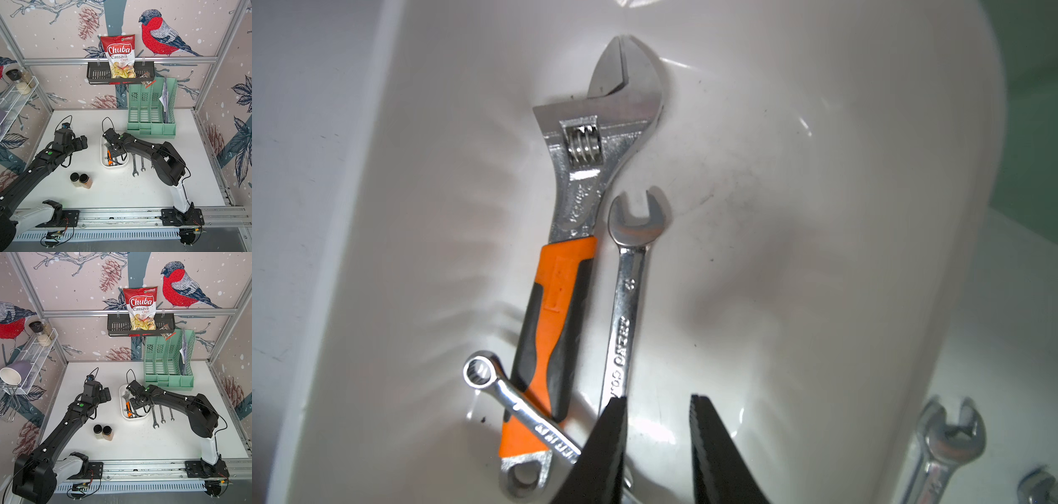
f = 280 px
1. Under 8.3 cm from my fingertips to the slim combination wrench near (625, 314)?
yep
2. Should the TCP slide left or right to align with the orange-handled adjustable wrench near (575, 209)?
Hmm, left.
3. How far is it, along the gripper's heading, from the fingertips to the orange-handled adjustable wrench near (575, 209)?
Around 5.8 cm forward.
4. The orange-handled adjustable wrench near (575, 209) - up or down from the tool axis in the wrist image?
Nudge it up.
